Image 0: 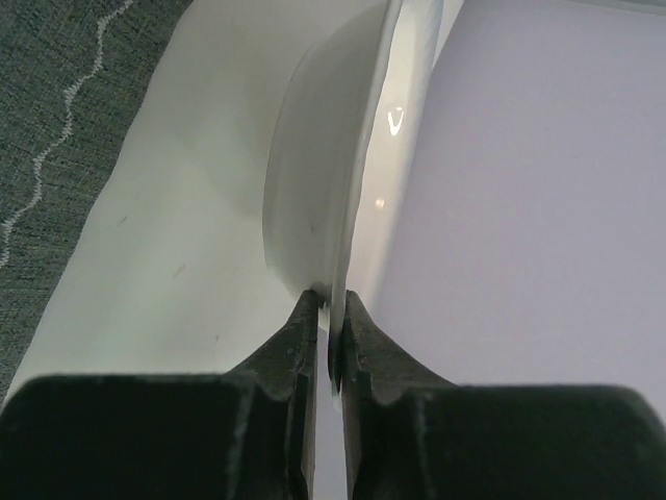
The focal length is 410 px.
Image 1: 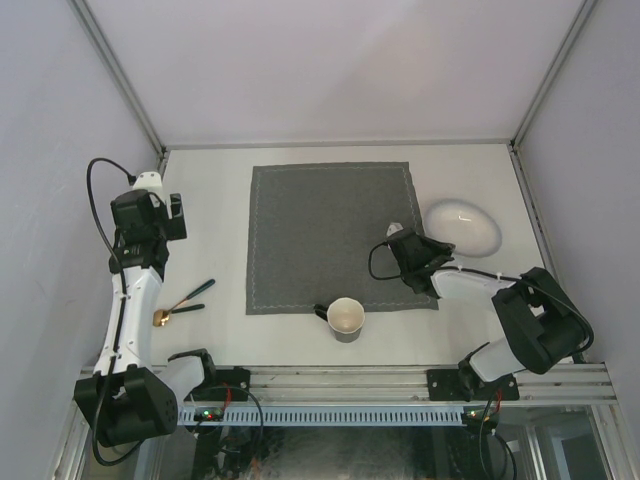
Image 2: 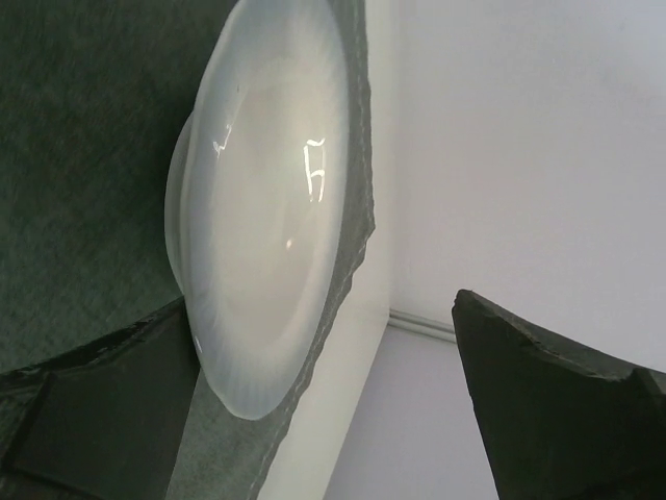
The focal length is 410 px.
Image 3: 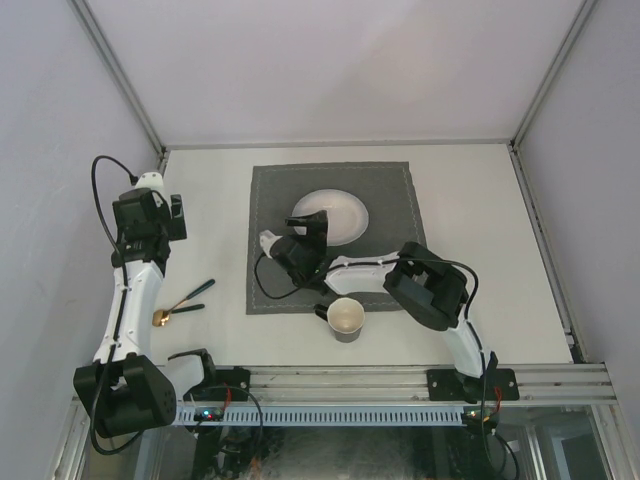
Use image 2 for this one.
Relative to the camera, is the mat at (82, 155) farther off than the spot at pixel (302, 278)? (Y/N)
N.

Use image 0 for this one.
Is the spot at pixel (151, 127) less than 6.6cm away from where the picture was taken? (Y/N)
N.

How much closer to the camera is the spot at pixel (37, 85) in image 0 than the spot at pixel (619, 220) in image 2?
40.4cm.

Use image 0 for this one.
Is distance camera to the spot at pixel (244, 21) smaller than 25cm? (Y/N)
Y.

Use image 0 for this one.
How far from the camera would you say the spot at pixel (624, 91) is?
43.6cm.

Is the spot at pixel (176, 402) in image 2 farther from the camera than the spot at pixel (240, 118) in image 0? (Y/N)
N.

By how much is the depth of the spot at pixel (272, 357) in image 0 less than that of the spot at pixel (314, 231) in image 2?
19.0cm.

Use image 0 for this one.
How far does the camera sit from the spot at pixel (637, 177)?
41.7cm.

